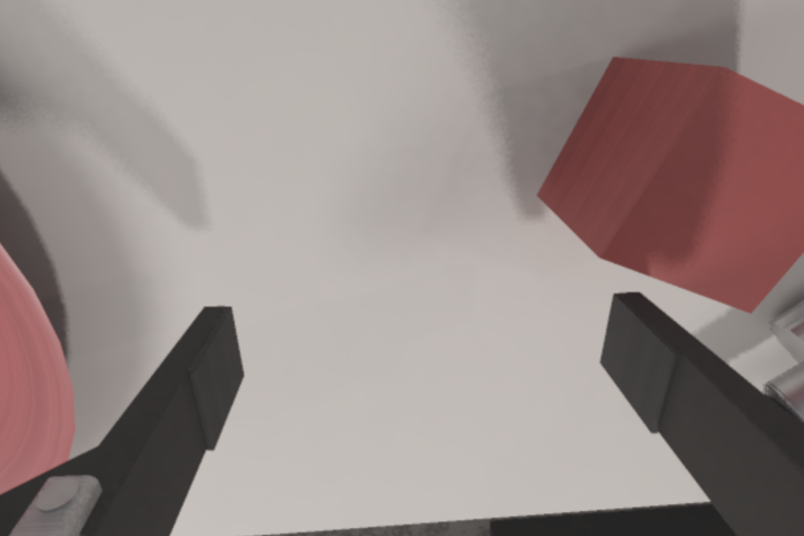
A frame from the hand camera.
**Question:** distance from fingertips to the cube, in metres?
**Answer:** 0.067

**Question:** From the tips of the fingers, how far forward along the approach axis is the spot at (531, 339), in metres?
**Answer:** 0.039

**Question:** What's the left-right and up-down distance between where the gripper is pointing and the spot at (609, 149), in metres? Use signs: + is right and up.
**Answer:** [0.045, 0.043]

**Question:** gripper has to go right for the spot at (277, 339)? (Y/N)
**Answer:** N

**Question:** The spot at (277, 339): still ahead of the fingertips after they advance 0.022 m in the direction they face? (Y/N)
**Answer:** Y

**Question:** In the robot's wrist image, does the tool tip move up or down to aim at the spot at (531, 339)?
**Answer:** down

